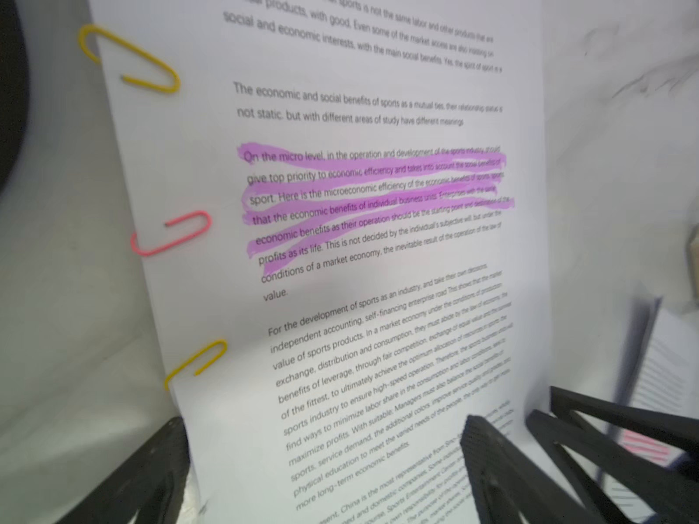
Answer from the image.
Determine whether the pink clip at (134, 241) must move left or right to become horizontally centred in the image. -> right
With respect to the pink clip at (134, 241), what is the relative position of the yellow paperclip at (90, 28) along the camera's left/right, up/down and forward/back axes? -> 6 millimeters to the left; 51 millimeters up; 9 millimeters back
